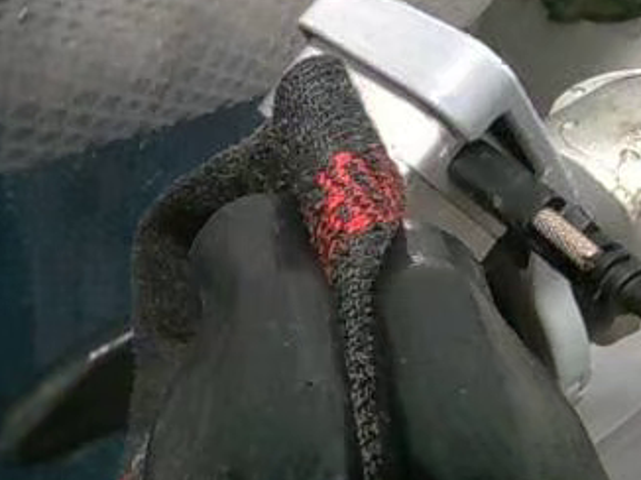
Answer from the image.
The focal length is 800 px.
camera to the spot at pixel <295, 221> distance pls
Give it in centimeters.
The spot at pixel <295, 221> sits about 8.1 centimeters away.
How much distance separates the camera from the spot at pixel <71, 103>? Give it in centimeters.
Roughly 22.5 centimeters.
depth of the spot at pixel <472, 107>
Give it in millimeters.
121 millimeters from the camera.
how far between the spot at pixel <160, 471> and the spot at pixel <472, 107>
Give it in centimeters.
roughly 7.9 centimeters
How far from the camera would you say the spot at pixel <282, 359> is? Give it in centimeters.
6.4 centimeters.
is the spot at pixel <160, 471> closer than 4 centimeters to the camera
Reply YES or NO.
NO
